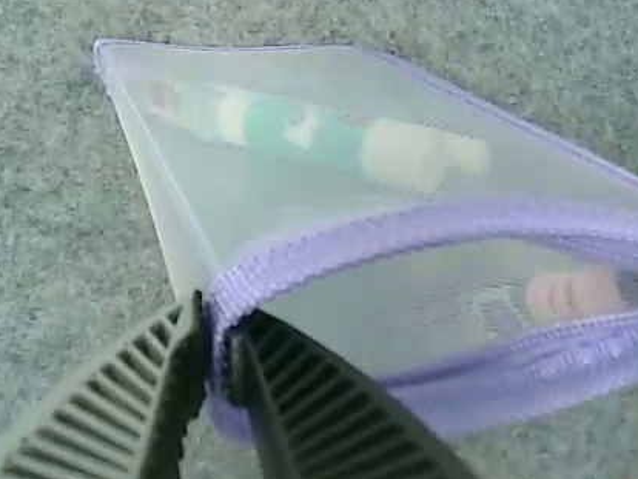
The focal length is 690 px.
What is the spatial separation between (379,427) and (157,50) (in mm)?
239

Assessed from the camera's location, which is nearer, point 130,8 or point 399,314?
point 399,314

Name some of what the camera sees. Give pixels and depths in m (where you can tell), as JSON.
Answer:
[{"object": "green-and-white tube", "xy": [310, 134], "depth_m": 0.284}, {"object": "purple mesh pouch", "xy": [418, 221]}]

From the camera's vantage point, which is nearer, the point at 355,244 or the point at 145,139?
the point at 355,244

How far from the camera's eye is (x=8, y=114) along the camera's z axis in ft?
0.90

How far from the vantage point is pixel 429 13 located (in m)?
0.34

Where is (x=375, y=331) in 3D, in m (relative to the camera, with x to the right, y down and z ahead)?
(0.021, 0.035, 0.269)

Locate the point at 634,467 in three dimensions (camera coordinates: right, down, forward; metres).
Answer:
(0.146, 0.106, 0.344)

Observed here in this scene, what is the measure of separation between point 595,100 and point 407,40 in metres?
0.10

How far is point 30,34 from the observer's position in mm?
282

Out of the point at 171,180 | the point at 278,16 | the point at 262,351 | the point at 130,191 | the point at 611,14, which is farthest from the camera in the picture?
the point at 611,14

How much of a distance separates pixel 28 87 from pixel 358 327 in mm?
167

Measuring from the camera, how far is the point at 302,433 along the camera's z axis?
3.93 inches

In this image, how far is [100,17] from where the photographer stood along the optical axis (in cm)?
29.2

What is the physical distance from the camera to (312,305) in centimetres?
26.9

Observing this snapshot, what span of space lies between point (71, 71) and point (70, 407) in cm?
22.0

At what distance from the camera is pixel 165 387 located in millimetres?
107

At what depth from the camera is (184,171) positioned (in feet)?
0.86
